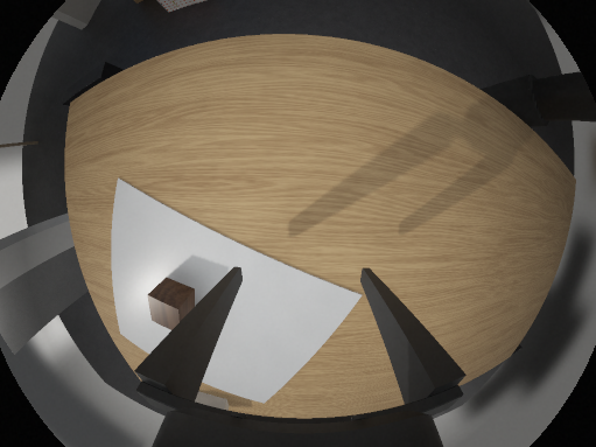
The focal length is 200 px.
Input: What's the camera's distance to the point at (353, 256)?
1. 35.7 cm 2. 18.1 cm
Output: 2
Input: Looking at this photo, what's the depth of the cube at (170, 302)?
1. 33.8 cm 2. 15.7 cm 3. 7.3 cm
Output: 2
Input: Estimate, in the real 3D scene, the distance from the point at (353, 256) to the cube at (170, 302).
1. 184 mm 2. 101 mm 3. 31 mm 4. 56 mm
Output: 1
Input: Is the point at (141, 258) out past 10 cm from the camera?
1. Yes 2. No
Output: 1
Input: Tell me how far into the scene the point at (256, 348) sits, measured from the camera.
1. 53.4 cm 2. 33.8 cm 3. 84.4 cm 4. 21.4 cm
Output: 4
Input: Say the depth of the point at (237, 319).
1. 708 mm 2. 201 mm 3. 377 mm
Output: 2
